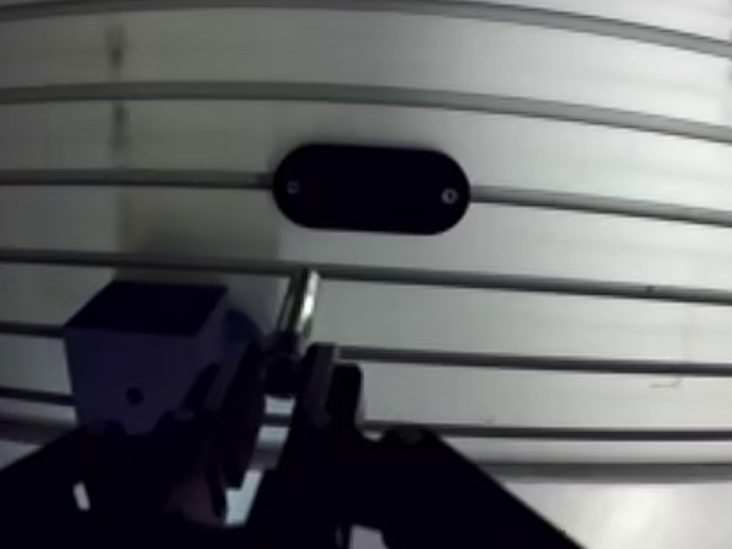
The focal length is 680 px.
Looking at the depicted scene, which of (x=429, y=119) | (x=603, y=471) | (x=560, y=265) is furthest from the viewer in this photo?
(x=603, y=471)

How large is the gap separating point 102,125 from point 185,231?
0.080m

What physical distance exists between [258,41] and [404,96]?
0.084m

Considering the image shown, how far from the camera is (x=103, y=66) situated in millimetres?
351

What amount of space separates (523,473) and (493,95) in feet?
0.777

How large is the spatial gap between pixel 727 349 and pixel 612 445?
0.326 ft

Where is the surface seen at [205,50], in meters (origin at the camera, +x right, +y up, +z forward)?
(-0.087, 0.121, 0.347)

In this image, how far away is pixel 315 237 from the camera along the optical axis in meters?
0.378

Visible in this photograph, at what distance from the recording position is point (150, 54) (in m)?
0.348

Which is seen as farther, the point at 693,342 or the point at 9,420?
the point at 9,420

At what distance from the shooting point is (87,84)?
1.175ft

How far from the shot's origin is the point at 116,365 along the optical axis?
33.1cm

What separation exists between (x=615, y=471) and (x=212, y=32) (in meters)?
0.368

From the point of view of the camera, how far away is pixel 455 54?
343 mm

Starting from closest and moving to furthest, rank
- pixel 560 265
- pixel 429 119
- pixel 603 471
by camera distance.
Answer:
pixel 429 119
pixel 560 265
pixel 603 471

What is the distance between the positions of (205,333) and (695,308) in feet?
0.941

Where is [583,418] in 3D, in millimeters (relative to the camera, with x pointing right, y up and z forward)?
(137, -91, 409)

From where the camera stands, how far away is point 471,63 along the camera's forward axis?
13.53 inches

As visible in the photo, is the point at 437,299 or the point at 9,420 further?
the point at 9,420

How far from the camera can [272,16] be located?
340 mm

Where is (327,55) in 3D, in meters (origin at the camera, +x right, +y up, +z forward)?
(-0.021, 0.115, 0.346)

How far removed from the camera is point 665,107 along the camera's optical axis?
1.131 ft
